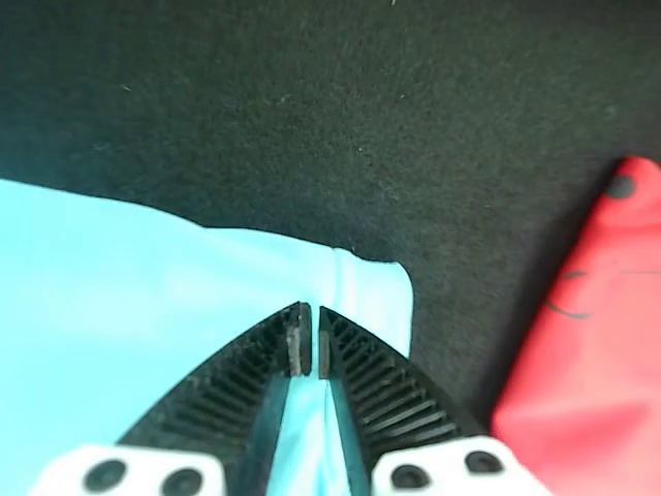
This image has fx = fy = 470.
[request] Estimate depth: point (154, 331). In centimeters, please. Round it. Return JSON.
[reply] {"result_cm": 14}
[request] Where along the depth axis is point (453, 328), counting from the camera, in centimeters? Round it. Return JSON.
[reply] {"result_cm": 16}
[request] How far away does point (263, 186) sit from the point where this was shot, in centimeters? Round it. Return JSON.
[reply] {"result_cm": 15}
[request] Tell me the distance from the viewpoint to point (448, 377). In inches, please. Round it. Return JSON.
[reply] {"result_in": 6}
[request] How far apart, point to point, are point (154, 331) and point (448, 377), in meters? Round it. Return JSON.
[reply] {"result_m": 0.10}
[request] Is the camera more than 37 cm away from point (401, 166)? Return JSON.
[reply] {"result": false}
